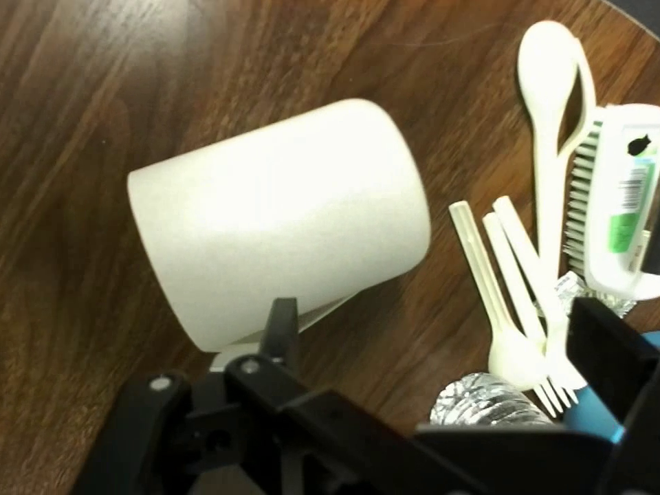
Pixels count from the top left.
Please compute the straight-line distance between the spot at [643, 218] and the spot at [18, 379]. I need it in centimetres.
35.0 centimetres

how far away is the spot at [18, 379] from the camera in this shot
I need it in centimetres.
25.7 centimetres

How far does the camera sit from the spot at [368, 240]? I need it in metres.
0.188 metres

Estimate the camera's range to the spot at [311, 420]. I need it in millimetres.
88 millimetres

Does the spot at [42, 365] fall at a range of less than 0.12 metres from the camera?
no

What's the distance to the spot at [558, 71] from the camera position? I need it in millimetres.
263 millimetres

